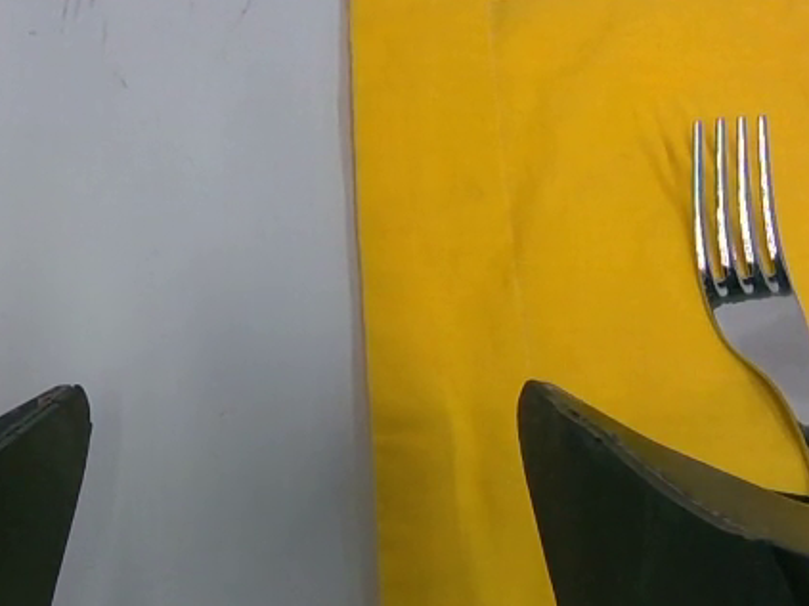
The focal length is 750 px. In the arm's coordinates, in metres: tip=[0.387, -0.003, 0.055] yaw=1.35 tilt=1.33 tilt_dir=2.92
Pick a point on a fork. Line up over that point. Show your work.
Fork: pixel (750, 297)
Spot straight below the gripper: (301, 453)
Offset right in the picture ≈ 0.118 m
Offset up in the picture ≈ 0.041 m
Picture right, in the arm's axes = (cos(yaw), sin(yaw)) = (cos(1.35), sin(1.35)) = (0.219, 0.976)
Picture up, in the arm's axes = (-sin(yaw), cos(yaw)) = (-0.976, 0.219)
Move = offset right × picture right + offset up × picture up = 0.118 × (0.219, 0.976) + 0.041 × (-0.976, 0.219) = (-0.014, 0.124) m
Goal = tip + move = (0.387, -0.003) + (-0.014, 0.124) = (0.373, 0.121) m
Distance to move = √((-0.014)² + 0.124²) = 0.125 m
Lined up to begin with (within 0.02 m)? 0.125 ≥ 0.02, so no
